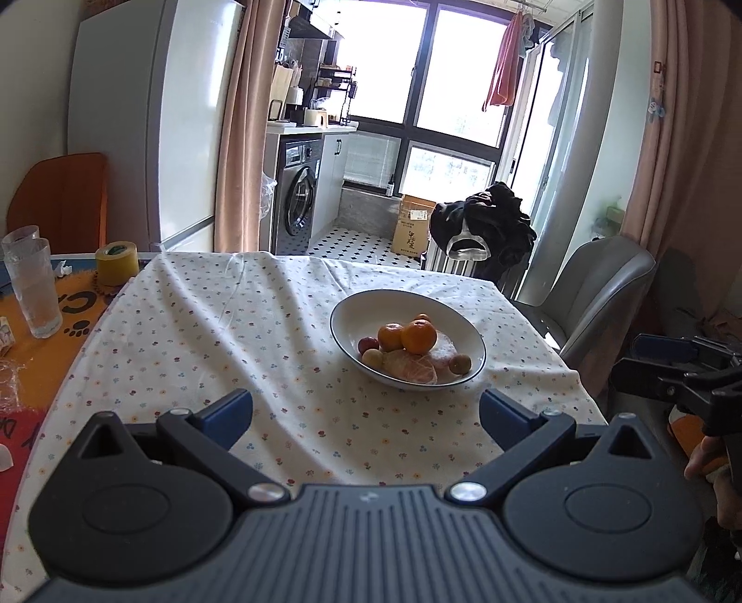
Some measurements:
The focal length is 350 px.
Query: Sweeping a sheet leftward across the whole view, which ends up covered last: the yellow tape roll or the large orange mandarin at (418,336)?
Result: the yellow tape roll
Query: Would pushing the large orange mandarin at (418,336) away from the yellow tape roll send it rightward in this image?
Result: yes
